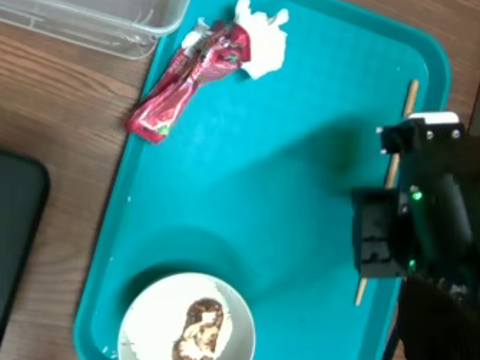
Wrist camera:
Give the horizontal direction the bowl @ 154,323 has to move in to be centred in the image.
Options: left | right
=> right
Quick check: is the end effector to the right of the tray @ 229,207?
Options: Yes | No
=> No
Does pushing the gripper 8.1 inches ahead make its fingertips undershoot the tray @ 229,207?
Options: No | Yes
=> Yes
fingertips short of the bowl @ 154,323 after moving the gripper 20 inches forward?
Options: Yes | No
=> No
